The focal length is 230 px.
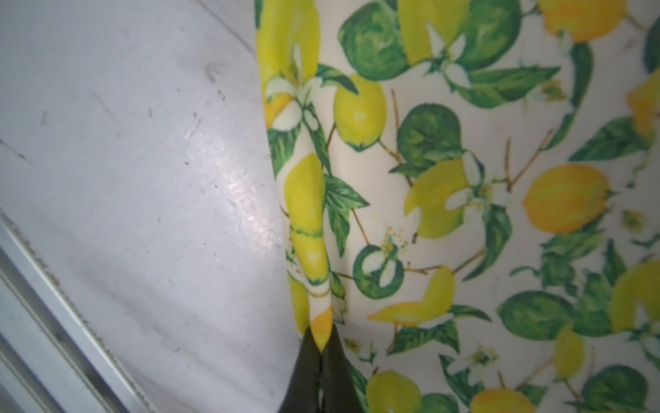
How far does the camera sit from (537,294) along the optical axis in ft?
0.279

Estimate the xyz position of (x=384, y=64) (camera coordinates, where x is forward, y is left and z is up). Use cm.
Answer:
(7.5, -2.0, 4.3)

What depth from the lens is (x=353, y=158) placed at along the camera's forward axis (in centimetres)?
8.1

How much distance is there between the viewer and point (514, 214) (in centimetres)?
8.2

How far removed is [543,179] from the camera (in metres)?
0.079

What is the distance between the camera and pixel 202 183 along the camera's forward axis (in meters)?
0.090

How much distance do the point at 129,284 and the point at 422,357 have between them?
0.416 ft

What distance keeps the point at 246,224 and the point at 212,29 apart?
66 millimetres

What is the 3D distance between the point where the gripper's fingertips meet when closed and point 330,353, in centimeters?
2.0

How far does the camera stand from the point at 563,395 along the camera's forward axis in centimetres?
9.0

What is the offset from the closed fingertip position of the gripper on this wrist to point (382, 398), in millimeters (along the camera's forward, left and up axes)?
(3, -27, -26)

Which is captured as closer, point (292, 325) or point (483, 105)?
point (483, 105)

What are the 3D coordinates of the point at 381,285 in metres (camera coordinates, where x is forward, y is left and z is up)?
(0.089, -0.023, -0.029)

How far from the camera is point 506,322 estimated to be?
0.288ft

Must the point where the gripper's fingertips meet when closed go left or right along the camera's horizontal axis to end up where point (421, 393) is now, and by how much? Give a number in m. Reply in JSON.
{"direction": "right", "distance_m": 0.043}

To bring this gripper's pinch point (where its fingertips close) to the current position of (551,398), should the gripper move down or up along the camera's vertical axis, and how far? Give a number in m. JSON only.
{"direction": "down", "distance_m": 0.021}

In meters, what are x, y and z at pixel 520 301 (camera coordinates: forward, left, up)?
(0.086, -0.075, -0.034)

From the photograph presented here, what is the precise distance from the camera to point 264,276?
0.312ft

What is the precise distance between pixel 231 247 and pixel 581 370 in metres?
0.142

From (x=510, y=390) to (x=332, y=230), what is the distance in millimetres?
93

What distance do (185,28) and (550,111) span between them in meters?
0.127

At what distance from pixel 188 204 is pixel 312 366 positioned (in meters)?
0.072

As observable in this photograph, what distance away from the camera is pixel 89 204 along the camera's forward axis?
94mm

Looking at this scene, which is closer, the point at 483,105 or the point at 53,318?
the point at 483,105
